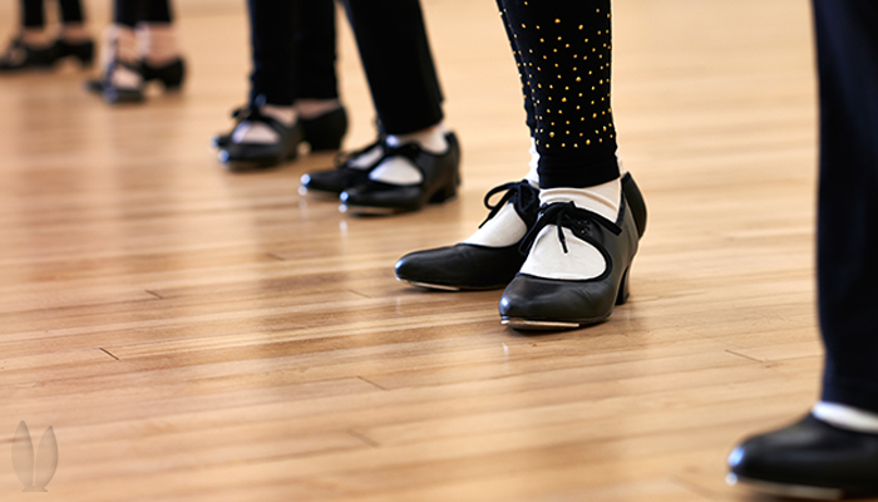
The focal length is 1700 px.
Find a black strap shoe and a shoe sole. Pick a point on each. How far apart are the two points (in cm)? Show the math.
Black strap shoe: at (577, 293), depth ≈ 141.1 cm
Shoe sole: at (543, 324), depth ≈ 139.9 cm
Difference in the image plane ≈ 3.8 cm
Depth difference = 141.1 - 139.9 = 1.2 cm
Total distance = sqrt(difference in the image plane^2 + depth difference^2) = sqrt(3.8^2 + 1.2^2) = 4.0 cm
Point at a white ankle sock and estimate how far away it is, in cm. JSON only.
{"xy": [576, 247], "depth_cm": 144.9}
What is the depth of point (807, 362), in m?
1.313
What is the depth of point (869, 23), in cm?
106.9
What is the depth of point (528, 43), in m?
1.465
